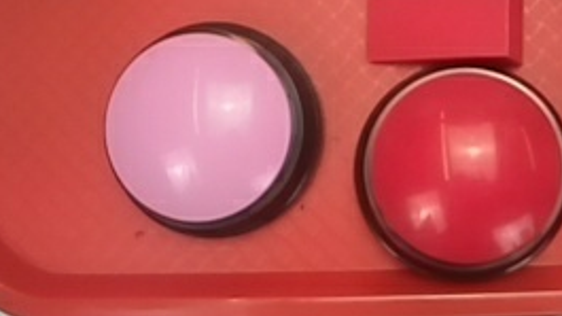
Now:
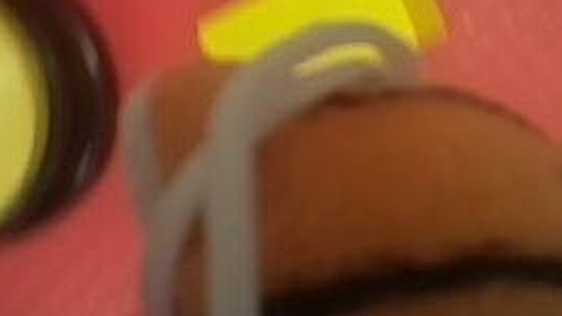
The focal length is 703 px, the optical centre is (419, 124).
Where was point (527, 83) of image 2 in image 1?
out of view
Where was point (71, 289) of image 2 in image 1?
out of view
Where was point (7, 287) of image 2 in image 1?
out of view
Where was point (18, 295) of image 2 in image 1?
[104, 4]
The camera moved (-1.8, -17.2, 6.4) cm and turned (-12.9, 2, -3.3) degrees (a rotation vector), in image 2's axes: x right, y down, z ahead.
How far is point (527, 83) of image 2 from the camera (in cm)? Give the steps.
Same point in image 1: out of view, so can't triangulate
Depth: about 20.0 cm
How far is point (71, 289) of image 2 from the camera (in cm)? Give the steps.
Same point in image 1: out of view, so can't triangulate
Depth: about 20.2 cm
